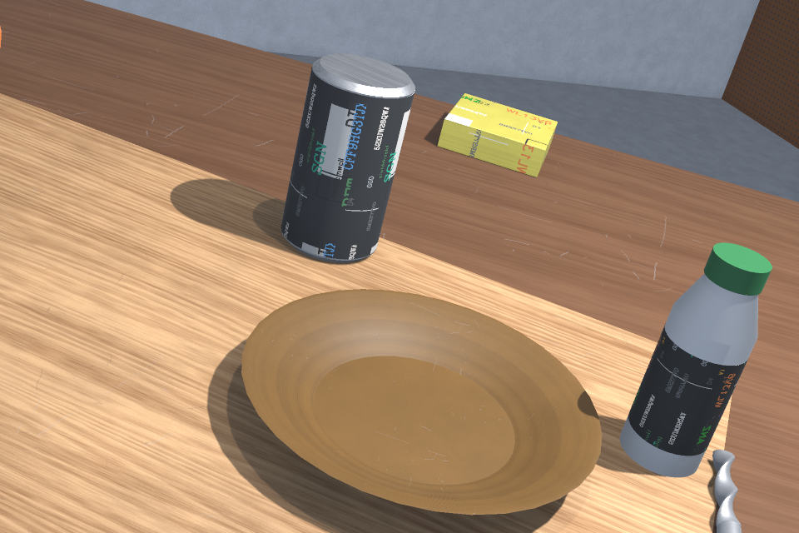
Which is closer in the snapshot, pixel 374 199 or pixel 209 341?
pixel 209 341

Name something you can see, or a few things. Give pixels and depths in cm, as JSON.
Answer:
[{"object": "box", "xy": [498, 134], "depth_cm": 89.3}, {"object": "plate", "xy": [421, 401], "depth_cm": 55.8}]

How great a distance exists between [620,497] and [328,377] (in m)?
0.16

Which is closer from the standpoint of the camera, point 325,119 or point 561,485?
point 561,485

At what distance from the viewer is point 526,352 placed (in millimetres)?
597

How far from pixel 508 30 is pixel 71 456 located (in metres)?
4.03

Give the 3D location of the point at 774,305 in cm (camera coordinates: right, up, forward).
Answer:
(28.1, -2.9, 78.1)

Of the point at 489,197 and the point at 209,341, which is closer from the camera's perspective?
the point at 209,341

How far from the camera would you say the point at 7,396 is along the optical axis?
0.49 meters

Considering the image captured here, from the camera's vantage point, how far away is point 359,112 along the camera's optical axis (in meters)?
0.63

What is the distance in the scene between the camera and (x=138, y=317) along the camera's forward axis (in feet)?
1.88

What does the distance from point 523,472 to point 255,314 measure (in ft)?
0.61

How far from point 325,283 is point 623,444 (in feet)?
0.68

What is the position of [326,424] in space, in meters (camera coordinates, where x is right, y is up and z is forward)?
(-0.037, -0.079, 0.522)

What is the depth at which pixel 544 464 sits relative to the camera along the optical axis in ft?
1.71

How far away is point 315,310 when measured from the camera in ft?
1.92

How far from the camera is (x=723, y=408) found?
544 mm

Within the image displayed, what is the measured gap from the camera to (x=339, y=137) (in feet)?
2.09
